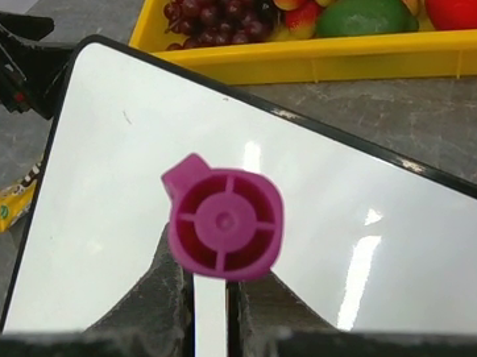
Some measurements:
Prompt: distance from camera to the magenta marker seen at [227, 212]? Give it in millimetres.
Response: 80 millimetres

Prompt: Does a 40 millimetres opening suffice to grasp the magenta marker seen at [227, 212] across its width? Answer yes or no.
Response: yes

